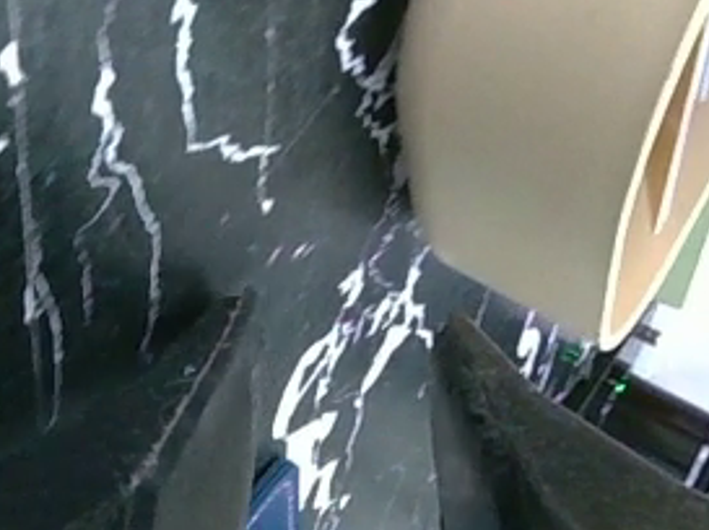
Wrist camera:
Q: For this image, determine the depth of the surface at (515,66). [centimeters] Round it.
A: About 14 centimeters from the camera.
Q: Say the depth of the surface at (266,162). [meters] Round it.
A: Its depth is about 0.14 meters.
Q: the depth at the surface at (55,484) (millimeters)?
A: I'd estimate 84 millimeters.
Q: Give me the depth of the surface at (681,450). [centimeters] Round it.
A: Its depth is about 52 centimeters.
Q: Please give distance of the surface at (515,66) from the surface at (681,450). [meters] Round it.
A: Close to 0.43 meters.
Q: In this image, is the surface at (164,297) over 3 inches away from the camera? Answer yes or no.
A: Yes.
